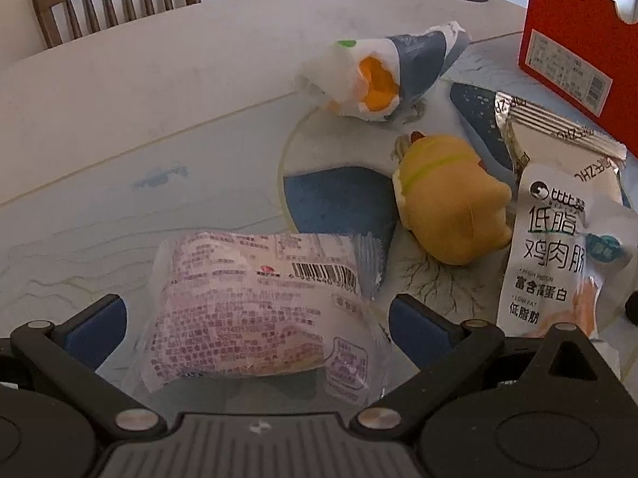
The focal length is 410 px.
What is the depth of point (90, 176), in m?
0.253
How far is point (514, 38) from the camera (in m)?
0.392
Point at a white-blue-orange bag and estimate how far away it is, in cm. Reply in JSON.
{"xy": [379, 75], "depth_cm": 21.9}
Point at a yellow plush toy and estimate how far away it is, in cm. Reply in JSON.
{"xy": [450, 202], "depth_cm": 15.5}
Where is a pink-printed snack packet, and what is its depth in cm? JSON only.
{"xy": [257, 305], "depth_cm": 12.5}
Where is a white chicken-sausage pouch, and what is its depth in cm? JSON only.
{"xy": [561, 251], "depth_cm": 14.0}
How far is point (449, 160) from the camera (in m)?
0.166
